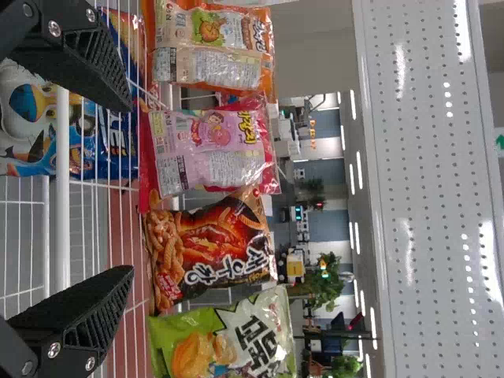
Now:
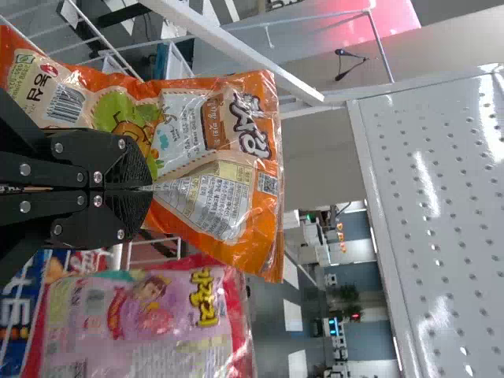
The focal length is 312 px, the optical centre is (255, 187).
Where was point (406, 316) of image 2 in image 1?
[373, 140]
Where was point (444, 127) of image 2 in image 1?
[420, 13]
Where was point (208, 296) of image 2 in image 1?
[249, 126]
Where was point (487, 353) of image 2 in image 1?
[415, 157]
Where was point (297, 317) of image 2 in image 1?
[268, 206]
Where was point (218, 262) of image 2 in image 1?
[253, 106]
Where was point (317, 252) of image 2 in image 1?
[289, 147]
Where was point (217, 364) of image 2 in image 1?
[257, 166]
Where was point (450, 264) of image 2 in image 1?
[405, 109]
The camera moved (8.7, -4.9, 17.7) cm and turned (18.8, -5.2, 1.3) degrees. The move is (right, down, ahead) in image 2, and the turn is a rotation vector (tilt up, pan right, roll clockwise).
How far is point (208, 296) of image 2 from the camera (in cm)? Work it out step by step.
In image 1: (249, 126)
Lens distortion: small
Corrected for the turn = (249, 126) rotated by (-18.8, 5.2, -1.3) degrees = (277, 229)
Parallax in x = 277 - 208 = 69 px
Pixels from centre = 277 - 255 = 22 px
Depth = (focal length × move right - pixels from centre × move ahead) / parallax = (312 × 8.7 - 22 × 17.7) / 69 = (2714.4 - 389.4) / 69 = 2325 / 69 = 33.7 cm
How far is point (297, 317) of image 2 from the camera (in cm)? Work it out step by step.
In image 1: (268, 206)
Lens distortion: small
Corrected for the turn = (268, 206) rotated by (-18.8, 5.2, -1.3) degrees = (301, 315)
Parallax in x = 301 - 297 = 4 px, too small to triangulate
Depth ≈ 647.6 cm
